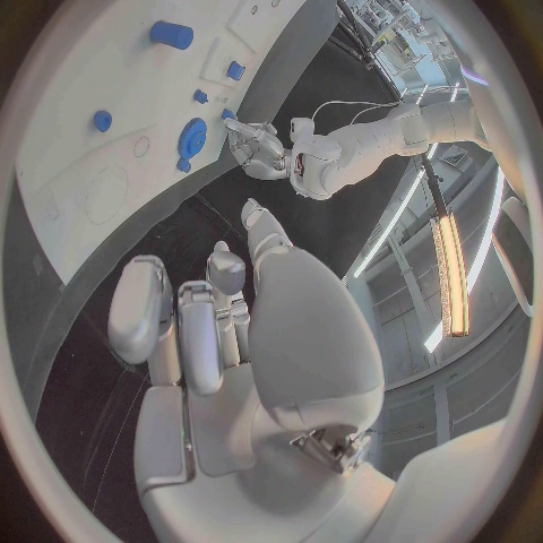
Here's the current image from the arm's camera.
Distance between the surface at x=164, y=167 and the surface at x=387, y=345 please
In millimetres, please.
Best guess: 3093 millimetres.
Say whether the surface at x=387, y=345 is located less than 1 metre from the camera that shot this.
no
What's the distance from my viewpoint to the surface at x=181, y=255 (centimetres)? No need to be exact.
68 centimetres, roughly.
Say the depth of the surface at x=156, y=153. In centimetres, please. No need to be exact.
Around 15 centimetres.
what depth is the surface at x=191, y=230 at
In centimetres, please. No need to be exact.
Depth: 72 centimetres.
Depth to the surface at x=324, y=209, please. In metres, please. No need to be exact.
Maybe 1.07 metres.
